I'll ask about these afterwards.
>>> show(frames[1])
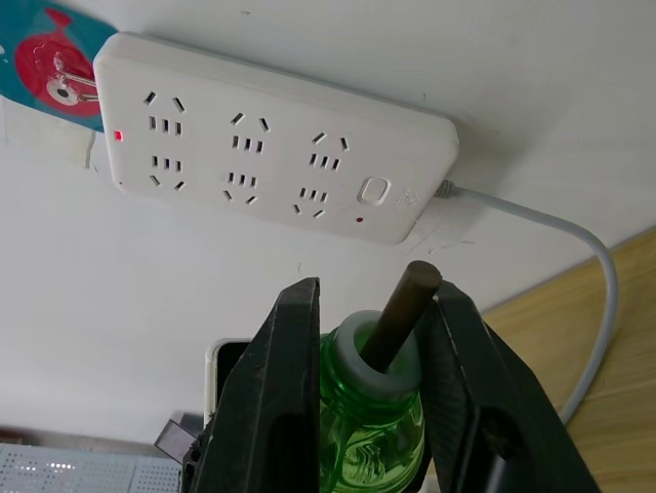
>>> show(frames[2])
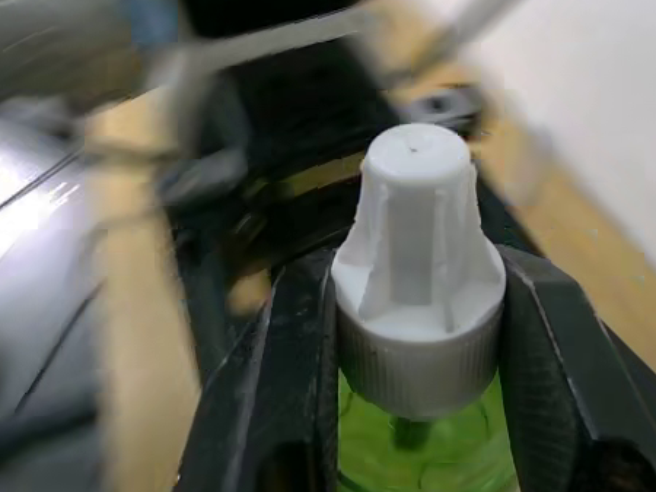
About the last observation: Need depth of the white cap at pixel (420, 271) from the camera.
3.1 inches.
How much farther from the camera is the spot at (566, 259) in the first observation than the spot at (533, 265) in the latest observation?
9.8 inches.
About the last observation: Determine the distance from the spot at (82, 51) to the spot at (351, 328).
5.4 inches.
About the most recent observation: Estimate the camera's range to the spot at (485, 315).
3.1 inches.
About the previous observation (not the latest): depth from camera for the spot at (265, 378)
2.6 inches.
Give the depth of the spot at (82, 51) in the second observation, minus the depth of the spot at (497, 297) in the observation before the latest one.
-9.1 inches.
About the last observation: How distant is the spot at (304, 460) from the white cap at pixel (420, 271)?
1.1 inches.
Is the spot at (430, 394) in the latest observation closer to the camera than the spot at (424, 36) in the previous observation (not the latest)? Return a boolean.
True
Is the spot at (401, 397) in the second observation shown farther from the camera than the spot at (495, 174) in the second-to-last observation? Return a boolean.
False
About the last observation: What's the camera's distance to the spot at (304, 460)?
2.4 inches.
